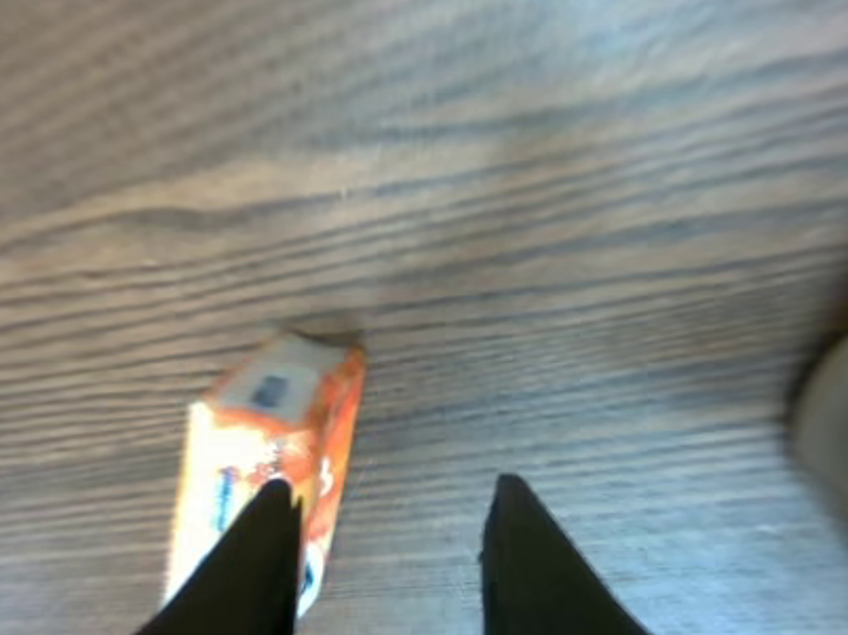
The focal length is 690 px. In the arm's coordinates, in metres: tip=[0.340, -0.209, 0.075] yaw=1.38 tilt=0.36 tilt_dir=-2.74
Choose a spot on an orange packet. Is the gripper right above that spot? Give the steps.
Orange packet: at (273, 418)
Where the gripper would land: (442, 356)
Gap right in the image ≈ -0.026 m
Gap up in the image ≈ 0.000 m
Image right, in the arm's axes = (cos(yaw), sin(yaw)) = (cos(1.38), sin(1.38)) = (0.190, 0.982)
Image up, in the arm's axes = (-sin(yaw), cos(yaw)) = (-0.982, 0.190)
Move = gap right × image right + gap up × image up = -0.026 × (0.190, 0.982) + 0.000 × (-0.982, 0.190) = (-0.005, -0.026) m
Goal = tip + move = (0.340, -0.209) + (-0.005, -0.026) = (0.335, -0.235) m
Distance to move = √((-0.005)² + (-0.026)²) = 0.026 m
Lined up (within 0.02 m)? 0.026 ≥ 0.02, so no
